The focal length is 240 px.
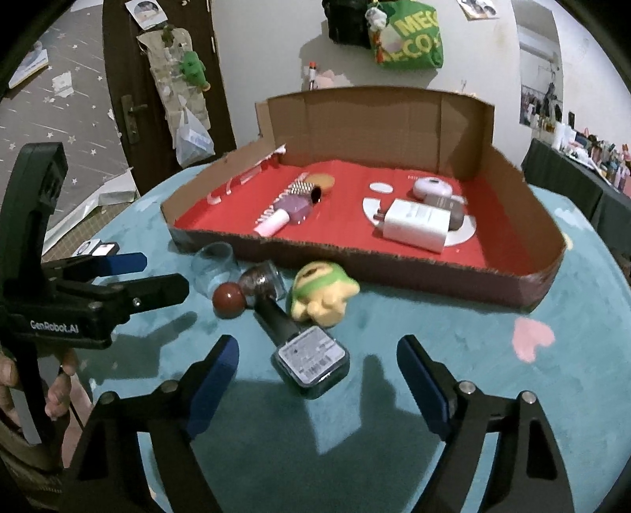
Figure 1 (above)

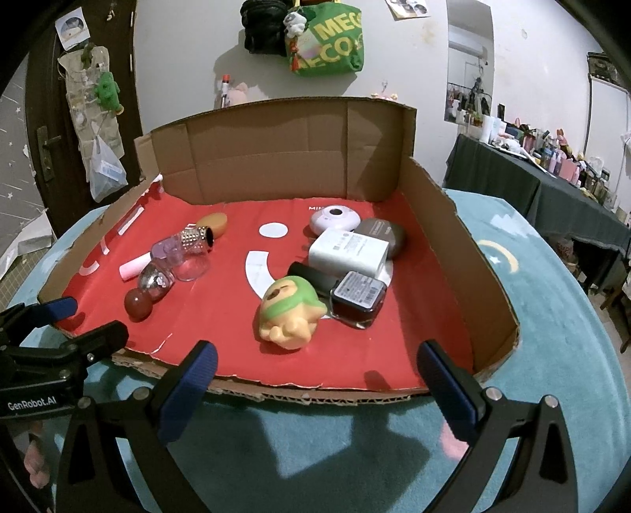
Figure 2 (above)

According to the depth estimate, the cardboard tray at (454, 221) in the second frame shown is 5.8 inches from the camera.
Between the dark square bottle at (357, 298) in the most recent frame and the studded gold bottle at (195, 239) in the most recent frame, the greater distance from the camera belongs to the studded gold bottle.
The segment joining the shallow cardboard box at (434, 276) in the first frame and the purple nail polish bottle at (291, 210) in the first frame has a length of 6.2 inches.
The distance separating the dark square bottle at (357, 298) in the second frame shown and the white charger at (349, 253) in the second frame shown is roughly 1.7 inches.
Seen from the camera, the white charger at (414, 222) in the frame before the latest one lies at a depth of 7.6 inches.
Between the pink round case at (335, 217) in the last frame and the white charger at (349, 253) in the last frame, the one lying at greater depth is the pink round case.
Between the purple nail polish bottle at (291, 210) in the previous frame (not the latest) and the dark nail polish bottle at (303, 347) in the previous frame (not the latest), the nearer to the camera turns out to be the dark nail polish bottle.
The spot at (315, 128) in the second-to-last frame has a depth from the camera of 13.6 inches.
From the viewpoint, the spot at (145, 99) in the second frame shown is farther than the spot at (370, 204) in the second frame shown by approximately 22.3 inches.
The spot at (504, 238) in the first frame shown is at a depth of 7.2 inches.
